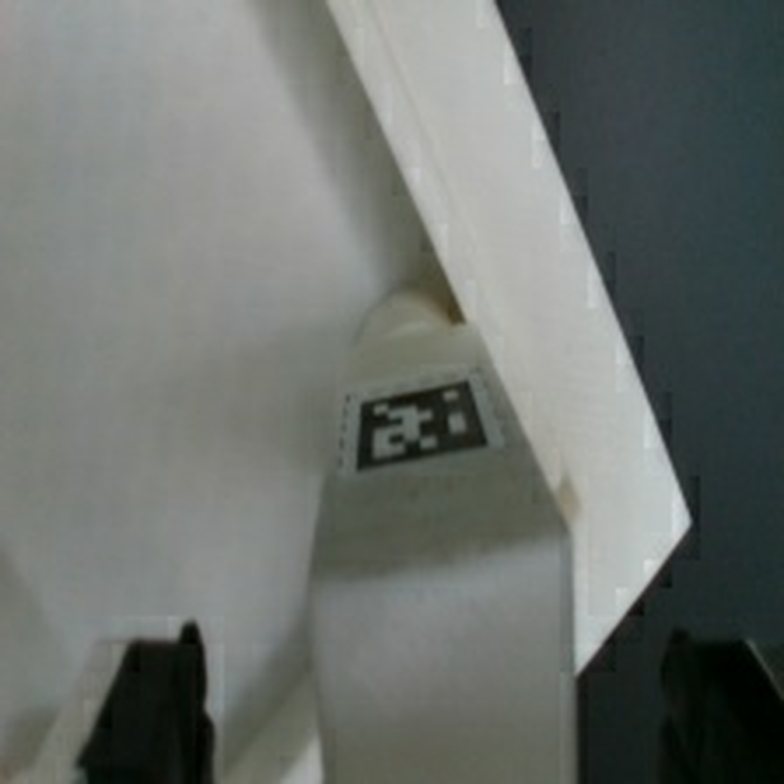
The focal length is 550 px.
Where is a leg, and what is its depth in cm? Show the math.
Position in the image: (439, 526)
Opposite edges: (320, 537), (568, 537)
Size in the image = 568 - 320 = 248 px
Actual size ~ 3.0 cm
Depth = focal length * actual size / size in the image = 550 * 3.0 / 248 = 6.7 cm
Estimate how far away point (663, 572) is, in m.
0.165
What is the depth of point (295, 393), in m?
0.145
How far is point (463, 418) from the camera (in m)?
0.090
